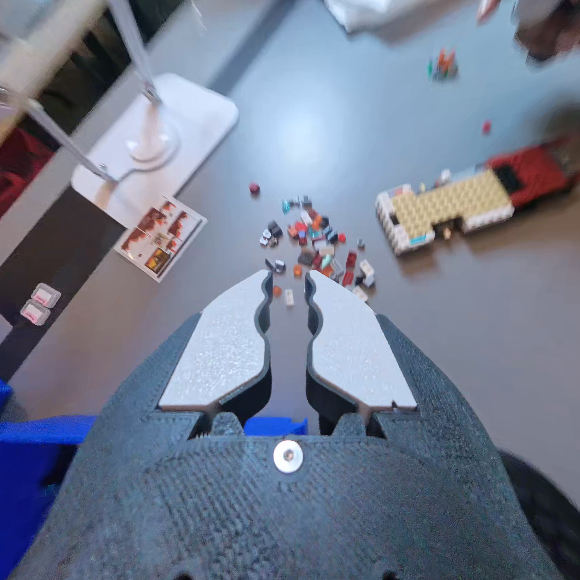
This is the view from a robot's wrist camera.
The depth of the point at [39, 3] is 17 centimetres.
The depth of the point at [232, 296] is 10 centimetres.
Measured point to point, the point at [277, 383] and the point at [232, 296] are 17 centimetres apart.
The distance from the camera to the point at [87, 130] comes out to 38 centimetres.
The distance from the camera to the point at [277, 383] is 25 centimetres.
